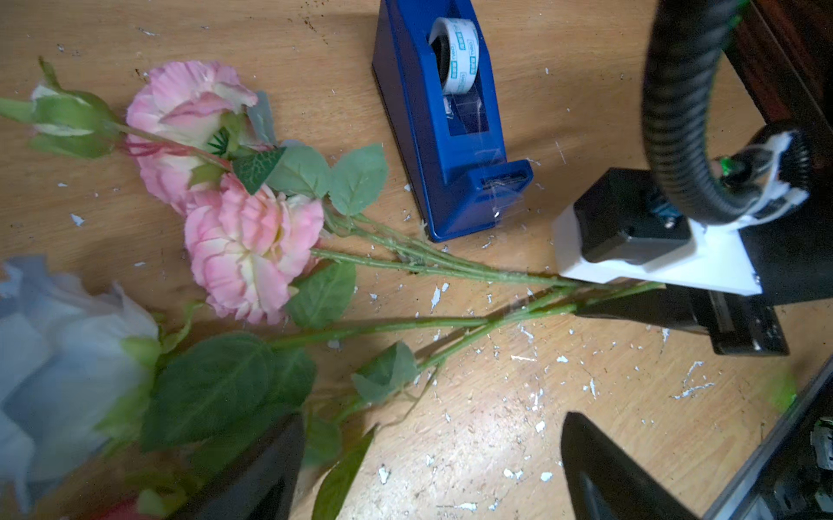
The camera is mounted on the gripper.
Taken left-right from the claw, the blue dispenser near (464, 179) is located 23 mm to the right.
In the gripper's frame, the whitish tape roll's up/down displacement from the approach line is 125 mm up.
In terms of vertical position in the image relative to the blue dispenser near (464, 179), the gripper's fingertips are further down.
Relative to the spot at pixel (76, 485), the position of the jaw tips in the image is higher.
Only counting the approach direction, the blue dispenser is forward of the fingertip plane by 105 mm.
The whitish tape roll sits 171 mm from the camera.
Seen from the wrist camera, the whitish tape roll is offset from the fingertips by 20 mm to the right.
